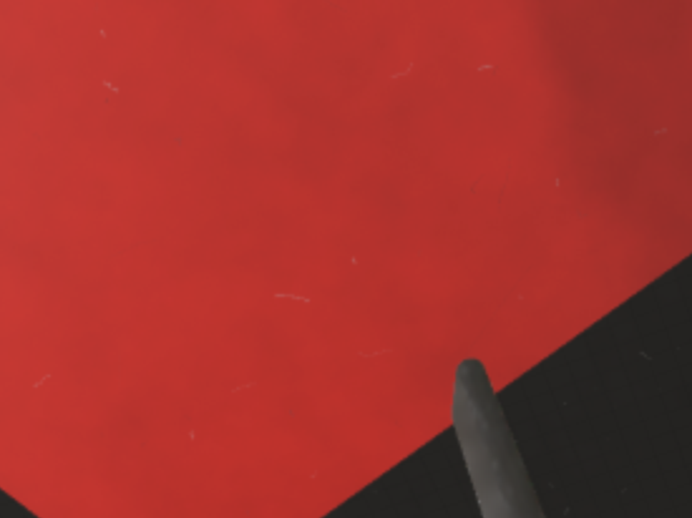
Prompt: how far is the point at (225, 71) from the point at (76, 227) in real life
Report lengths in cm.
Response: 10 centimetres

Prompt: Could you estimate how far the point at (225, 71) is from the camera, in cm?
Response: 40 centimetres

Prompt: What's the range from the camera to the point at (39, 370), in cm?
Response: 46 centimetres

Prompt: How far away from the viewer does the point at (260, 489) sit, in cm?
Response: 50 centimetres

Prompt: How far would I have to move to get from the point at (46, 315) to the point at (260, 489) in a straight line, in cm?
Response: 14 centimetres

